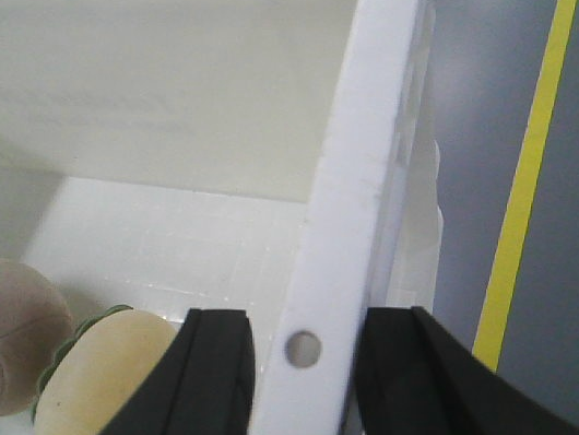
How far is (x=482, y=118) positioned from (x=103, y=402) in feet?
4.315

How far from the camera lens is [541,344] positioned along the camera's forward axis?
44.86 inches

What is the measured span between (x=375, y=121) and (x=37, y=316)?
0.266m

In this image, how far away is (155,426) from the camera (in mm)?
76

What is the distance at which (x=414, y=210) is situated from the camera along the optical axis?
22.9 centimetres

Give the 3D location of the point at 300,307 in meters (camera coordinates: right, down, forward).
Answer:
(0.002, 0.017, 0.100)

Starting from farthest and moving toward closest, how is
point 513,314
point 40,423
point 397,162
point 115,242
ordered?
point 513,314 → point 115,242 → point 40,423 → point 397,162

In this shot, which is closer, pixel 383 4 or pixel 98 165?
pixel 383 4

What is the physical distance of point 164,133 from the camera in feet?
1.085

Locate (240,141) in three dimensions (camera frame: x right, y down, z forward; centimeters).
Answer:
(-2.8, -4.4, 31.5)

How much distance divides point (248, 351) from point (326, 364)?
0.57 inches

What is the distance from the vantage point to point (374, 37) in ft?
0.412

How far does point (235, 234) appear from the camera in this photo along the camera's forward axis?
362 millimetres

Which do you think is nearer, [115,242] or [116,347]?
[116,347]

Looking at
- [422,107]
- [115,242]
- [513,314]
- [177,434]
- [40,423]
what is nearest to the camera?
[177,434]

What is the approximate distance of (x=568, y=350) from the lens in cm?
110.7

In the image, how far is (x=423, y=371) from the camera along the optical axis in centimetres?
9.0

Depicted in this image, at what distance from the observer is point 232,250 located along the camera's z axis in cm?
35.7

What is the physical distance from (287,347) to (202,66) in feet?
0.643

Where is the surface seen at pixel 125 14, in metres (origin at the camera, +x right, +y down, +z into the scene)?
(-0.073, -0.091, 0.243)

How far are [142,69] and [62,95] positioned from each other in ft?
0.241

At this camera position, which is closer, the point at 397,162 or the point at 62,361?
the point at 397,162

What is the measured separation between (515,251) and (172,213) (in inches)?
42.07
